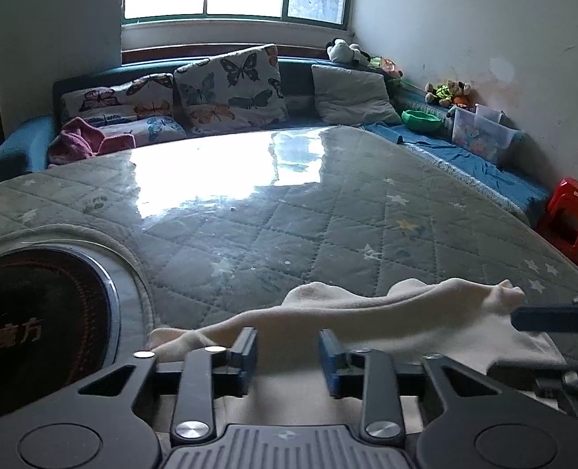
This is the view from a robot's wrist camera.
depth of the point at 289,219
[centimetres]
About 31.5 centimetres.

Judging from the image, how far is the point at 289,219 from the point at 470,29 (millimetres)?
Roughly 2239 millimetres in a straight line.

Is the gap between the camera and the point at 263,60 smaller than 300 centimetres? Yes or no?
Yes.

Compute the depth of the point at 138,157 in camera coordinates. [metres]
Around 0.423 metres.

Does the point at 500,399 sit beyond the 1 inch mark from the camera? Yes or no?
Yes.

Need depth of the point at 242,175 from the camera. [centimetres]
The point at 242,175 sits about 39.2 centimetres away.

